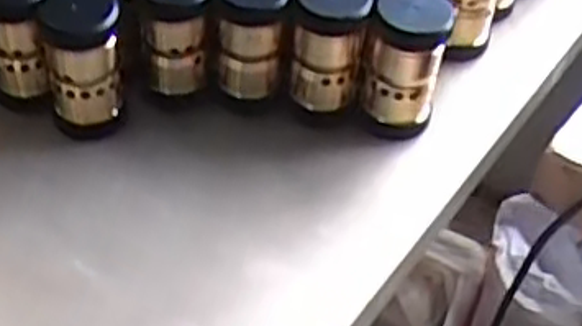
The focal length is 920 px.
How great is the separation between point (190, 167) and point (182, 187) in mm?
17

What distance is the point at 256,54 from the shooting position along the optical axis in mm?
531

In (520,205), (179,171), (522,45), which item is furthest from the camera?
(520,205)

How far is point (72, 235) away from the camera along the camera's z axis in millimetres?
498

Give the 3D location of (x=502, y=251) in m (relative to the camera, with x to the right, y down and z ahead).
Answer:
(0.246, 0.103, 1.083)

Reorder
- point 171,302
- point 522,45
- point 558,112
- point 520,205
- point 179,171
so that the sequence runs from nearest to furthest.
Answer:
point 171,302, point 179,171, point 522,45, point 558,112, point 520,205

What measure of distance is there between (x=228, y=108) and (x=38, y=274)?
0.156 m

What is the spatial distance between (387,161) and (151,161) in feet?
0.466

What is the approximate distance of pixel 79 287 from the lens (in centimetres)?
47.9

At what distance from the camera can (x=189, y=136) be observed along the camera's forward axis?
0.554 m

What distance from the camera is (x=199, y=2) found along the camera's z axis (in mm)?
519

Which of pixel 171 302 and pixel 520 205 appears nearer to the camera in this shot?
pixel 171 302

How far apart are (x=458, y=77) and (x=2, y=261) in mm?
311

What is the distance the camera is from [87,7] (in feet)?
1.637

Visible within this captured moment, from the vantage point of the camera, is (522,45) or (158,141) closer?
(158,141)

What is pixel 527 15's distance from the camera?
62.8 cm

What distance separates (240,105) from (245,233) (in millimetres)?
95

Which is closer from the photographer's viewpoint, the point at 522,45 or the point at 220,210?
the point at 220,210

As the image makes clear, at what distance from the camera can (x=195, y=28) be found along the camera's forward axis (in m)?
0.528

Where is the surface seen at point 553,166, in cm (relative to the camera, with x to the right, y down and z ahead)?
(15.7, 0.2, 55.8)

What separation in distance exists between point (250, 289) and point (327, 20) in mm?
152

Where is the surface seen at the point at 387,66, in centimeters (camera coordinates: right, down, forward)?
(5.4, -5.4, 51.5)

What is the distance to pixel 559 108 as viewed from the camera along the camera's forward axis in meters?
0.710
